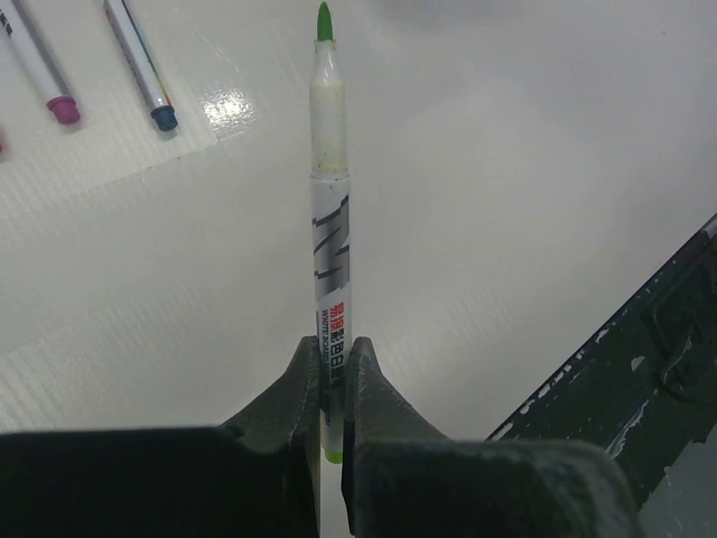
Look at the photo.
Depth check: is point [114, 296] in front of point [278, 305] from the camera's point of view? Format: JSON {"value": true}
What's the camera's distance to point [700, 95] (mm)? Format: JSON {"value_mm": 417}
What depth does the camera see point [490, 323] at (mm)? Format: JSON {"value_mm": 267}
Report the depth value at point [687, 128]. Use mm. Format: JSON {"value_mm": 399}
